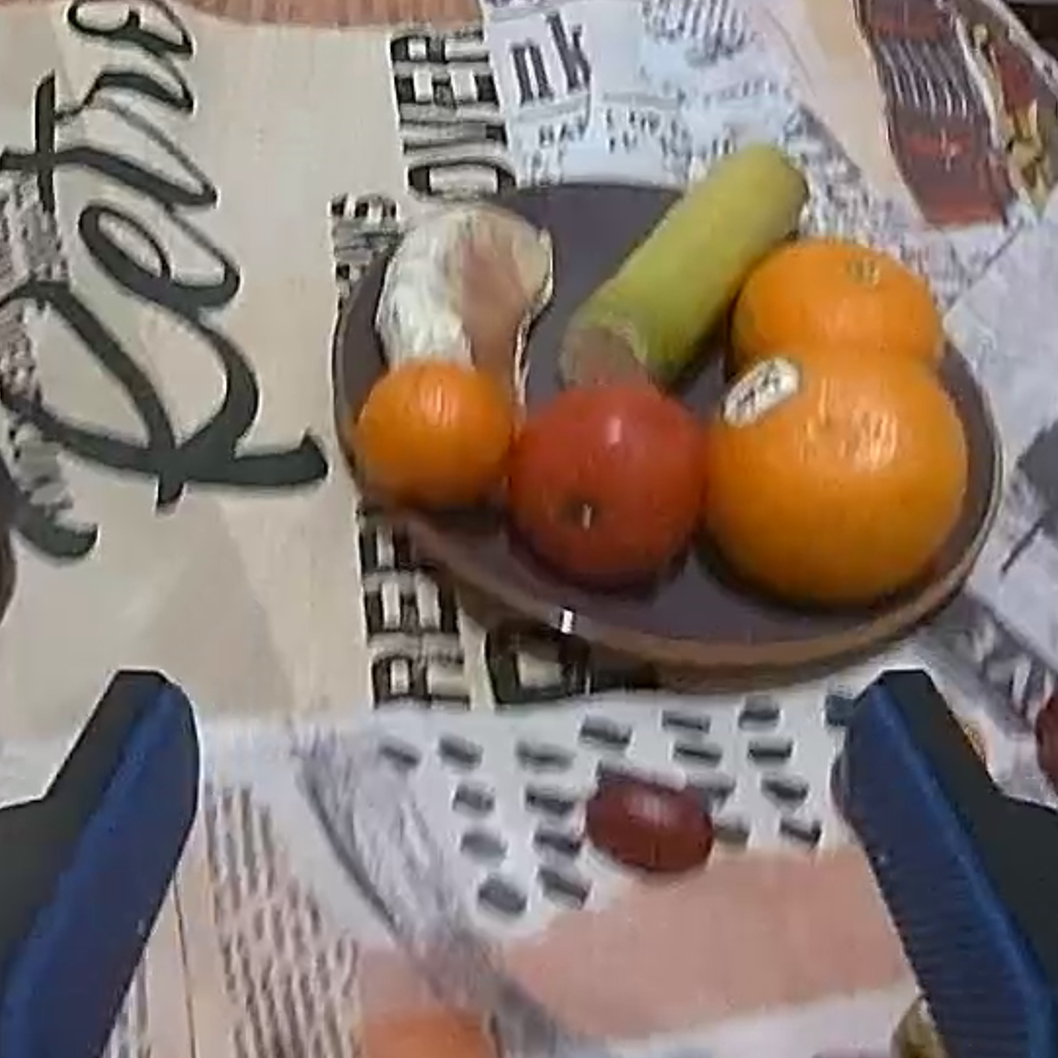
**Question:** If I push the printed newspaper-pattern cloth located at (x=59, y=219) from its right side, will it move away from the centre or toward the centre of the photo?
**Answer:** away from the centre

**Question:** Pushing the small mandarin located at (x=434, y=428) away from the tomato located at (x=610, y=483): left or right, camera view?
**Answer:** left

**Question:** Which of the image's two halves, right or left, should you print if you want the part of the printed newspaper-pattern cloth located at (x=59, y=219) out of the print?
**Answer:** right

**Question:** Cutting the print down the middle and keeping only the left piece, would you still have most of the dark round plate located at (x=957, y=580)?
**Answer:** no

